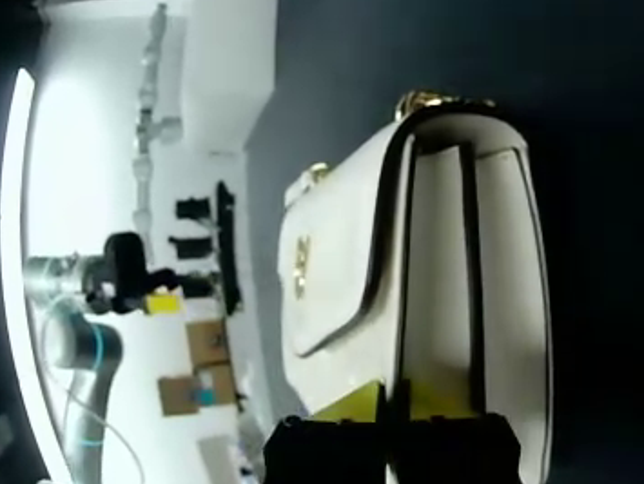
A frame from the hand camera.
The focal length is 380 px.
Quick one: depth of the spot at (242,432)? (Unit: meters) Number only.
2.451
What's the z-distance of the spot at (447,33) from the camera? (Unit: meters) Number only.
0.168
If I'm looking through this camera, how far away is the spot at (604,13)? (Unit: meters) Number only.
0.085
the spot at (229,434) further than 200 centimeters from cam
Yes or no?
yes
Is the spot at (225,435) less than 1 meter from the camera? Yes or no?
no
